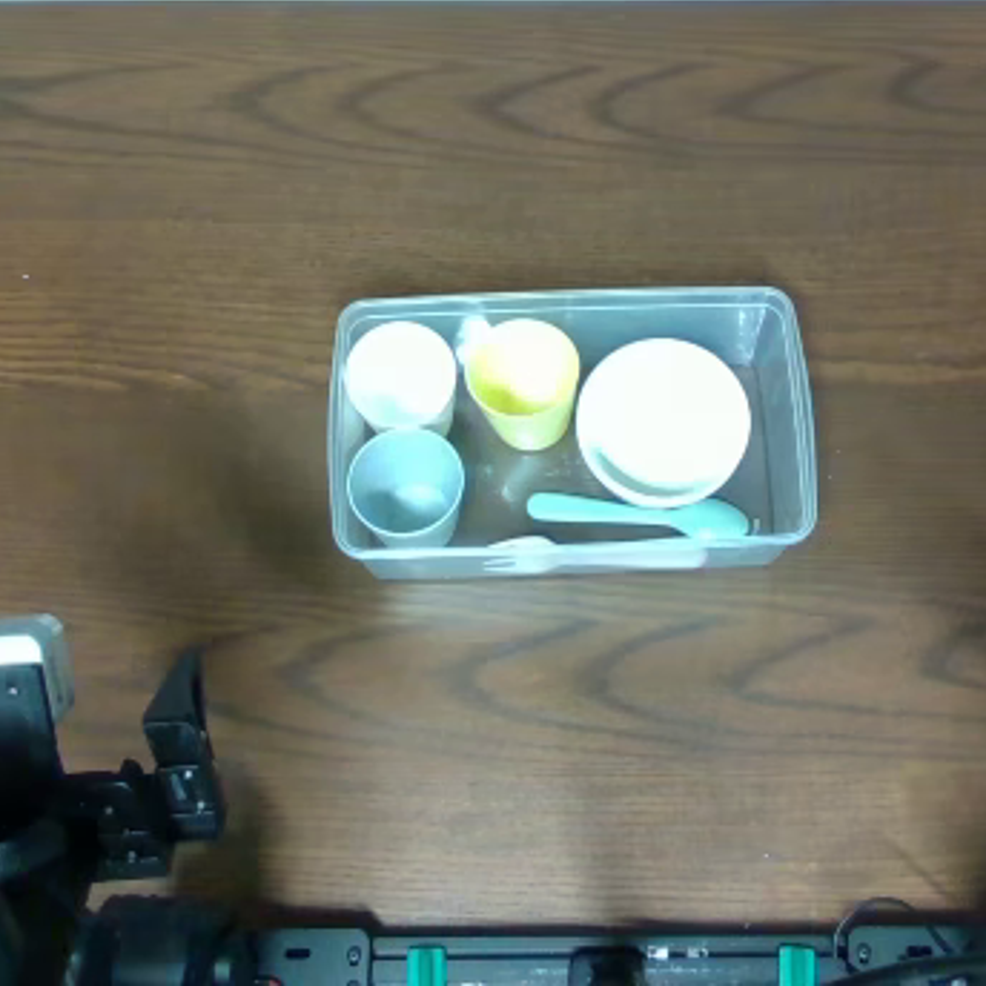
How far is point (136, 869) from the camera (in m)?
0.541
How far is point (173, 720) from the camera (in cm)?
52.7
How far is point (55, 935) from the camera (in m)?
0.481
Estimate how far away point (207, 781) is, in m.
0.539
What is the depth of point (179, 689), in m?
0.553
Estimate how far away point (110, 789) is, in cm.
50.9
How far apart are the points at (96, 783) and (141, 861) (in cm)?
5.1
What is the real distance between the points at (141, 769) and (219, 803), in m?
0.050
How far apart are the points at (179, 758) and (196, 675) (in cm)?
6.3
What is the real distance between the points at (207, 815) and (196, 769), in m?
0.030
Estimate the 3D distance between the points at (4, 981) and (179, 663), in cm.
17.2
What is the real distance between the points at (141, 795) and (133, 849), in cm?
3.5
